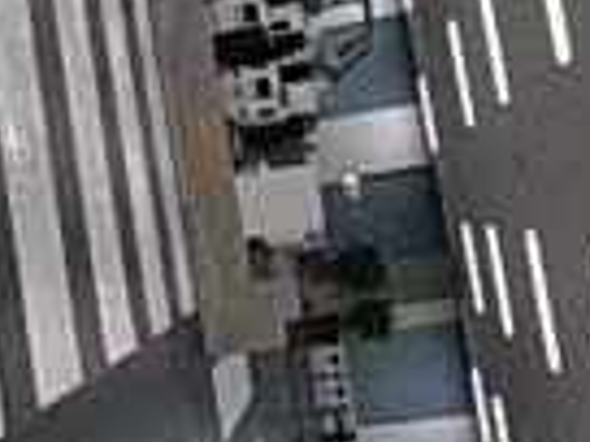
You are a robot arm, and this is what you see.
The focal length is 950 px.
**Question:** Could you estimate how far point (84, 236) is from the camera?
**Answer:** about 4042 millimeters

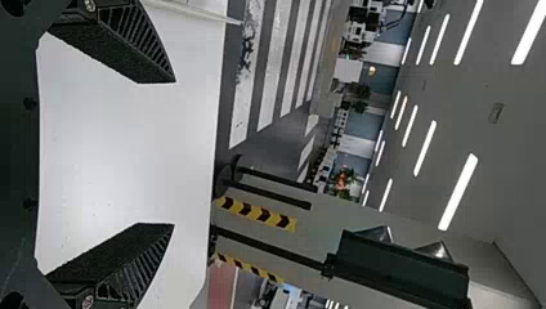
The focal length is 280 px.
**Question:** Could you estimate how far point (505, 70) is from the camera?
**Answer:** about 3476 millimeters

